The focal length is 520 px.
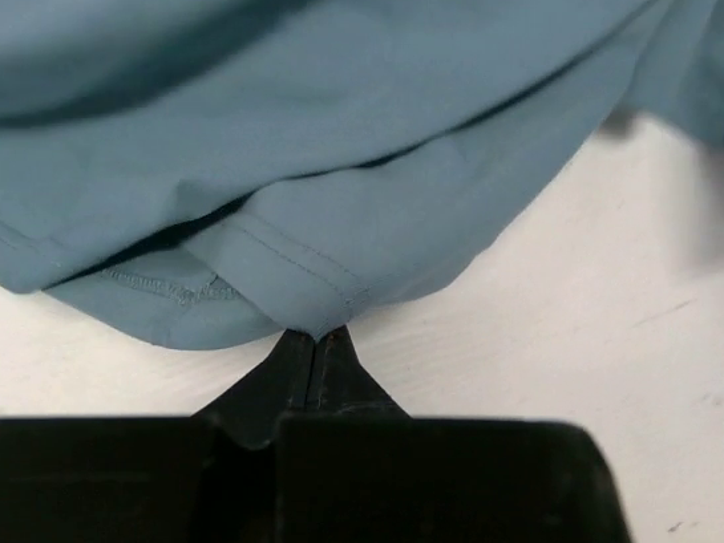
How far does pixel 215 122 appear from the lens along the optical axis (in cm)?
21.7

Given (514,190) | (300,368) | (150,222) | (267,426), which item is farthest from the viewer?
(514,190)

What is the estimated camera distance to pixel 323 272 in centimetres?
19.8

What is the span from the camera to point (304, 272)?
0.651 feet

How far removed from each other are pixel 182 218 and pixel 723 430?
30.1cm

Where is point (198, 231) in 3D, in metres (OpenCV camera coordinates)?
(-0.069, -0.017, 0.218)

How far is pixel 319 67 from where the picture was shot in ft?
0.711

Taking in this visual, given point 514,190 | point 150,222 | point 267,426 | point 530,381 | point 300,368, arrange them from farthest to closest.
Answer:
point 530,381
point 514,190
point 150,222
point 300,368
point 267,426

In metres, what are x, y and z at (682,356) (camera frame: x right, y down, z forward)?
(0.172, 0.046, 0.285)

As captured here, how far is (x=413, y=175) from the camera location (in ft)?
0.719

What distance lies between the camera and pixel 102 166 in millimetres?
213

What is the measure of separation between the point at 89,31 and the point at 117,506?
199 mm

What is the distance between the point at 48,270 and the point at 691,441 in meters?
0.330

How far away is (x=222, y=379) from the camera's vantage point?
0.249 metres

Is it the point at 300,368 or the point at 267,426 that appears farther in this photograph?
the point at 300,368

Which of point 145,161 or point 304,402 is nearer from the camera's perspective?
point 304,402

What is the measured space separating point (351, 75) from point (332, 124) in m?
0.023

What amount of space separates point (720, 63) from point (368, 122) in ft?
0.555

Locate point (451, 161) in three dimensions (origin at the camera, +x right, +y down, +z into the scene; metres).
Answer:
(0.037, -0.046, 0.222)

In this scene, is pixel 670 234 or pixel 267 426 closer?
pixel 267 426

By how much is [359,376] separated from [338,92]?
0.152m

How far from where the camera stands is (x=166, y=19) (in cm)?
18.7

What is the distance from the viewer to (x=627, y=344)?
11.05 inches
